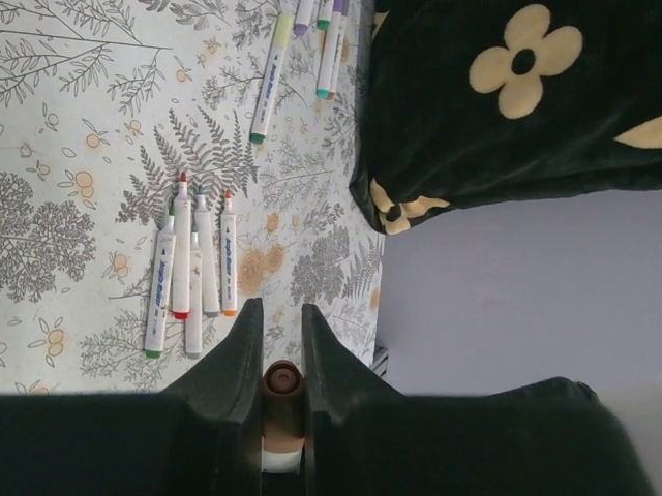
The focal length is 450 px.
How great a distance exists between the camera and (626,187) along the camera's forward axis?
22.12 inches

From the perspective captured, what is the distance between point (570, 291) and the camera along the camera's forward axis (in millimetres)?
705

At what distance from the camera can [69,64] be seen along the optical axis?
237mm

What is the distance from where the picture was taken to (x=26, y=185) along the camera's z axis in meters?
0.225

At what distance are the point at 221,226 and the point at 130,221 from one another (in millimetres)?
92

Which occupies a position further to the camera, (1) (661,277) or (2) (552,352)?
(2) (552,352)

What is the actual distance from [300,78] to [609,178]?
38.7 cm

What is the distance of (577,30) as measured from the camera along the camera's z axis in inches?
18.27

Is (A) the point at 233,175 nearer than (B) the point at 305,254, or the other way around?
(A) the point at 233,175

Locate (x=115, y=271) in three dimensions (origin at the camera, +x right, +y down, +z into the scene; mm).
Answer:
(-144, 16, 284)

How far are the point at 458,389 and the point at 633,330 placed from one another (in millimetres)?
284

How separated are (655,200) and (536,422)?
739 millimetres

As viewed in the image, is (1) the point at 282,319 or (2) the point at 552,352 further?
(2) the point at 552,352

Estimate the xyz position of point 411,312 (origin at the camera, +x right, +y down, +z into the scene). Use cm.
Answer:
(14.4, 11.8, 82.4)

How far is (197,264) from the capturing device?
0.339 meters

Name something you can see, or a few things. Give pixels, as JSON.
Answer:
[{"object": "brown pen cap", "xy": [282, 381]}]

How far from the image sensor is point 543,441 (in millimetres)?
33

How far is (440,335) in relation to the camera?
809 mm
